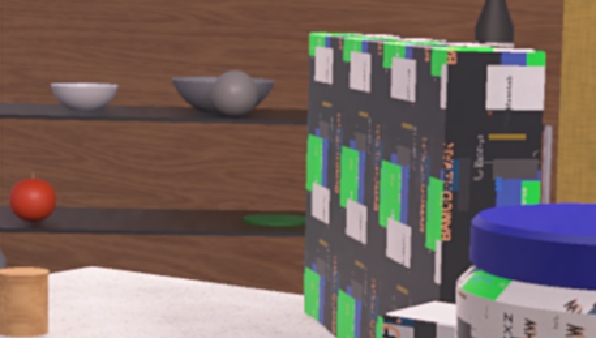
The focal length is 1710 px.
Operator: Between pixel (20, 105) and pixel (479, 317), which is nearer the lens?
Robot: The nearer one is pixel (479, 317).
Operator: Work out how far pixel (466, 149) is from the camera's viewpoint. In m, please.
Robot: Close to 0.870 m.
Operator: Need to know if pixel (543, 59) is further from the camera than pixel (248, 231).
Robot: nope
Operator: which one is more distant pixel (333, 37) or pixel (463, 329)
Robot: pixel (333, 37)
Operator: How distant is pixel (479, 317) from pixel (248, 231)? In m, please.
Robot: It comes to 2.001 m.
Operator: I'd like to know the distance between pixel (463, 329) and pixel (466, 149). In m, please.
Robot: Around 0.396 m.
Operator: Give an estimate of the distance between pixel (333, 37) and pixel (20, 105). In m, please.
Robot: 1.612 m
